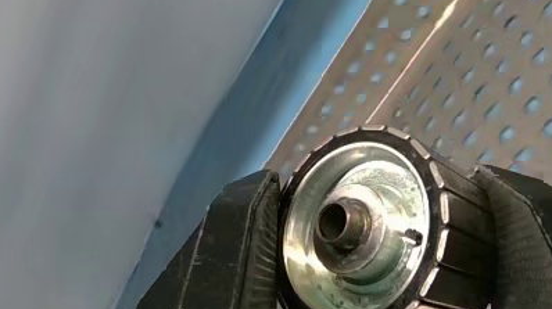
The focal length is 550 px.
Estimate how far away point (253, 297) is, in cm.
7.1
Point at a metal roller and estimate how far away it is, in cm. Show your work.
Pixel: (387, 239)
Edge pixels: (281, 230), (493, 244)
Span in the image = √((493 − 281)² + (244 − 230)²) = 212 px
Actual span ≈ 3.6 cm
Distance = focal length × actual span / span in the image = 550 × 3.6 / 212 = 9.3 cm
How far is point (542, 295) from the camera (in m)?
0.071
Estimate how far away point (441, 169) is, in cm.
8.9
